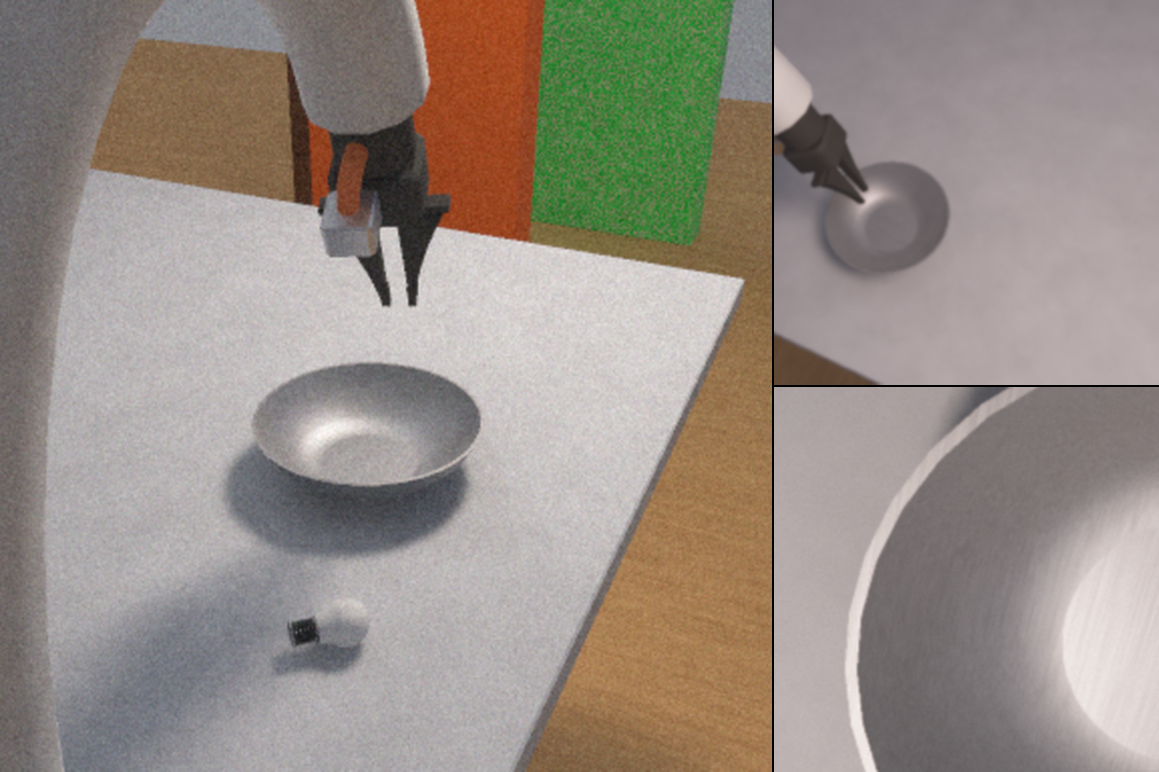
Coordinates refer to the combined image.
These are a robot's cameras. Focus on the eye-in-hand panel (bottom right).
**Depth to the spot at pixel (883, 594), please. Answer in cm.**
21.3

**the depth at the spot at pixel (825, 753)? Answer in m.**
0.280

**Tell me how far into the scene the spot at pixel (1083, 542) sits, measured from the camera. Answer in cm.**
23.3

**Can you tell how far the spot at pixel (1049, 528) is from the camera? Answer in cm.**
22.9

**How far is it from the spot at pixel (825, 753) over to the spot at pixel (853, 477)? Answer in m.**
0.095

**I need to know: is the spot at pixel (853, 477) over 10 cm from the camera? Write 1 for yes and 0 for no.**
1

